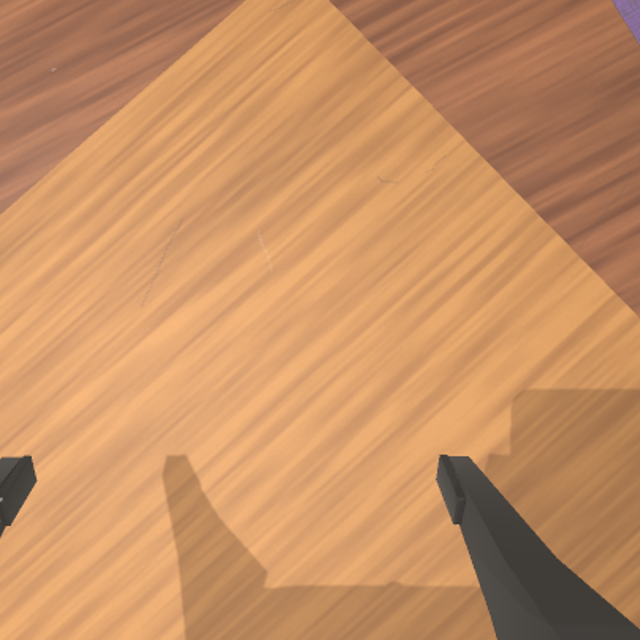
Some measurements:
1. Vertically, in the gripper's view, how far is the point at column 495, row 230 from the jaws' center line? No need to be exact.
33 millimetres up.
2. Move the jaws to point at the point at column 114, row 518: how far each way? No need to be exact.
46 millimetres left and 55 millimetres down.
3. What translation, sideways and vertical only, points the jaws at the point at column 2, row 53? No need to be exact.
93 millimetres left and 88 millimetres up.
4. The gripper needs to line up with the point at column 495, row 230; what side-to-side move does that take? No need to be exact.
84 millimetres right.
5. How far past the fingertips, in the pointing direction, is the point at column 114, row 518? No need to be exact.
About 43 millimetres.
